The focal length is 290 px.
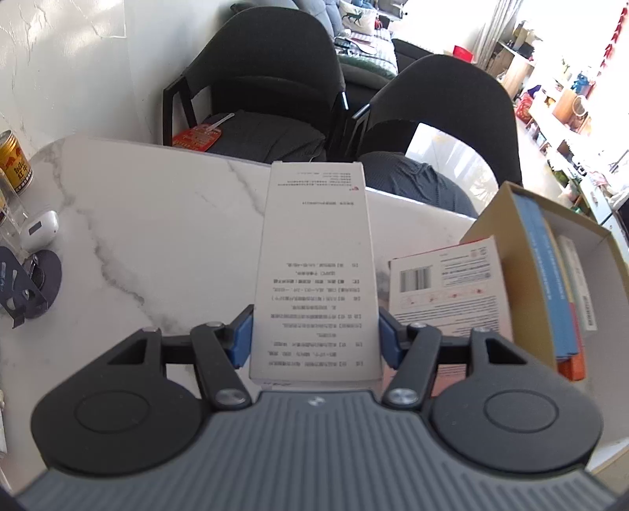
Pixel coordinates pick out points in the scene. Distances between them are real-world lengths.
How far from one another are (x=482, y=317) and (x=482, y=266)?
1.77 inches

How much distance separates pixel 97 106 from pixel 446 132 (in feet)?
3.220

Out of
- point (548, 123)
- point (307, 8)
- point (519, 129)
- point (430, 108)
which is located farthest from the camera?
point (519, 129)

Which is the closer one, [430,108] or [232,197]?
[232,197]

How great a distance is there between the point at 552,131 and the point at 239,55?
3.057m

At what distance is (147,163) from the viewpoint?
0.334 meters

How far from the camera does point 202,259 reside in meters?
0.274

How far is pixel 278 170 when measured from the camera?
0.181 m

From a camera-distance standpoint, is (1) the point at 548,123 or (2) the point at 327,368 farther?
(1) the point at 548,123

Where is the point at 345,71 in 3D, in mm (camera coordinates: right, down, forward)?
(104, -607, 905)

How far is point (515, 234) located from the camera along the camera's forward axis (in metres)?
0.226

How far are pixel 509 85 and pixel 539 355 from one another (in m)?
4.441

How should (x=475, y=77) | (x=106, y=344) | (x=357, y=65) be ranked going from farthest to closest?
(x=357, y=65) > (x=475, y=77) > (x=106, y=344)

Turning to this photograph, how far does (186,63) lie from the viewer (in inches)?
28.49

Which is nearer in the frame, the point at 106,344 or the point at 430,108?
the point at 106,344

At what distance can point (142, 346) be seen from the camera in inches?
3.22

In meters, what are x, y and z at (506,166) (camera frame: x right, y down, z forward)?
(0.571, -0.231, 0.722)

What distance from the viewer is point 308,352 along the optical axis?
0.410 feet

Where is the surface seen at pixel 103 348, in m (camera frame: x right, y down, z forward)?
(-0.195, 0.096, 0.203)

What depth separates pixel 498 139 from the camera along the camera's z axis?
72.8 cm

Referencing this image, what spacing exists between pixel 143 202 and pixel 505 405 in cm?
36.2

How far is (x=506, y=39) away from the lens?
2994 mm

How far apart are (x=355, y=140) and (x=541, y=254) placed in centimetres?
65.1
